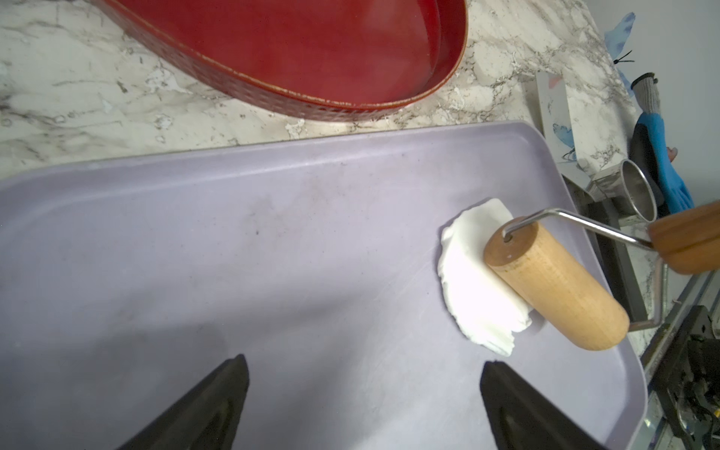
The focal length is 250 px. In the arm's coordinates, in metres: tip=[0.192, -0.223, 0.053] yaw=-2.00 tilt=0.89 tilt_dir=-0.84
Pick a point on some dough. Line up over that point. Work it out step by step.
Dough: at (488, 310)
Spot straight below the gripper: (329, 358)
Gap right in the image ≈ 0.116 m
Gap up in the image ≈ 0.023 m
Image right, in the arm's axes = (cos(yaw), sin(yaw)) = (cos(-2.00), sin(-2.00)) = (-0.416, -0.909)
Image up, in the arm's axes = (-sin(yaw), cos(yaw)) = (0.909, -0.416)
Move = gap right * image right + gap up * image up = 0.116 * (-0.416, -0.909) + 0.023 * (0.909, -0.416) = (-0.027, -0.115) m
New position = tip + move = (0.192, -0.223) + (-0.027, -0.115) = (0.165, -0.338) m
Distance to move = sqrt((-0.027)^2 + (-0.115)^2) = 0.118 m
Already lined up (within 0.02 m)? 0.118 >= 0.02, so no
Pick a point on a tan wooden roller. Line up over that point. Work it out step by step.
Tan wooden roller: at (531, 261)
Spot straight below the gripper: (329, 358)
Gap right in the image ≈ 0.111 m
Gap up in the image ≈ 0.048 m
Image right, in the arm's axes = (cos(yaw), sin(yaw)) = (cos(-2.00), sin(-2.00)) = (-0.416, -0.909)
Image up, in the arm's axes = (-sin(yaw), cos(yaw)) = (0.909, -0.416)
Move = gap right * image right + gap up * image up = 0.111 * (-0.416, -0.909) + 0.048 * (0.909, -0.416) = (-0.003, -0.121) m
New position = tip + move = (0.192, -0.223) + (-0.003, -0.121) = (0.189, -0.344) m
Distance to move = sqrt((-0.003)^2 + (-0.121)^2) = 0.121 m
Already lined up (within 0.02 m)? 0.121 >= 0.02, so no
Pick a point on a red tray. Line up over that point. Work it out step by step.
Red tray: at (321, 60)
Spot straight below the gripper: (329, 358)
Gap right in the image ≈ -0.015 m
Gap up in the image ≈ 0.176 m
Image right, in the arm's axes = (cos(yaw), sin(yaw)) = (cos(-2.00), sin(-2.00)) = (-0.416, -0.909)
Image up, in the arm's axes = (-sin(yaw), cos(yaw)) = (0.909, -0.416)
Move = gap right * image right + gap up * image up = -0.015 * (-0.416, -0.909) + 0.176 * (0.909, -0.416) = (0.166, -0.060) m
New position = tip + move = (0.192, -0.223) + (0.166, -0.060) = (0.358, -0.283) m
Distance to move = sqrt(0.166^2 + (-0.060)^2) = 0.177 m
Already lined up (within 0.02 m)? 0.177 >= 0.02, so no
